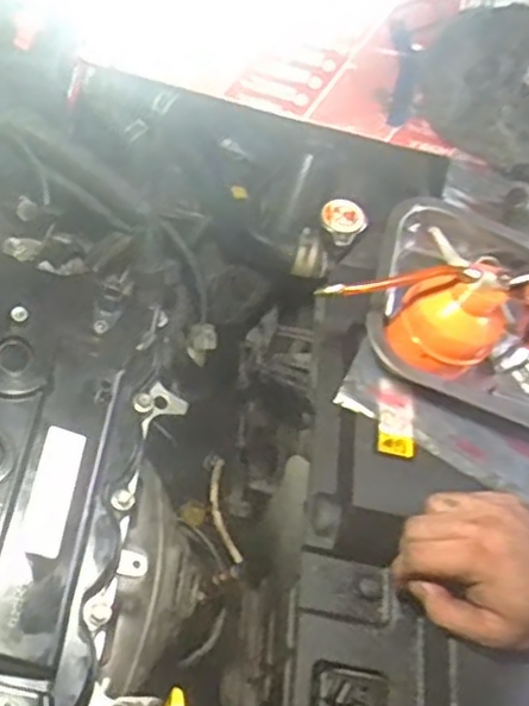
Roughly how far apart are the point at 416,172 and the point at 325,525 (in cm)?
38.5

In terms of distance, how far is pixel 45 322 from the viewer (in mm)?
569

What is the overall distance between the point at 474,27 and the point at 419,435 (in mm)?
464

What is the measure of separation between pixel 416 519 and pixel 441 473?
5.7 centimetres

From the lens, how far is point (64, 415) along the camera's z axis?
0.54 m

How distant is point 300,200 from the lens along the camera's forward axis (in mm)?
784

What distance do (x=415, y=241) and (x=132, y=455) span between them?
31.8 centimetres

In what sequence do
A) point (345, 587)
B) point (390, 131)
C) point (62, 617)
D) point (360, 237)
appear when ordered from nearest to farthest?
1. point (62, 617)
2. point (345, 587)
3. point (360, 237)
4. point (390, 131)

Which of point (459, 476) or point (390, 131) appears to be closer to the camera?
point (459, 476)

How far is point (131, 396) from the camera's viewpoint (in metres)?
0.59

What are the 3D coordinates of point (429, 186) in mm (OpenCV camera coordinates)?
(161, -166, 782)

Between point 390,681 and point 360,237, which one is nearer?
point 390,681

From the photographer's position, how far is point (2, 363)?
548mm

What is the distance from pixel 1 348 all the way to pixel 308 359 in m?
0.31

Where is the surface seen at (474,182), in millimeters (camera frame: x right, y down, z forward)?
(202, -167, 775)

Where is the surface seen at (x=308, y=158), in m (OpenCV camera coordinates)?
(0.043, -0.197, 0.785)

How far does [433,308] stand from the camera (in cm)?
59.9

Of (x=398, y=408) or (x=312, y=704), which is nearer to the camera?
(x=312, y=704)

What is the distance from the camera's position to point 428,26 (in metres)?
0.83

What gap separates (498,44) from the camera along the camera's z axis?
813 mm

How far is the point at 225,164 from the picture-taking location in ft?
2.67

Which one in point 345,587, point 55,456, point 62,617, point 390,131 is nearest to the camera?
point 62,617

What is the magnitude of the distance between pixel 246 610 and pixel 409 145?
63.7cm
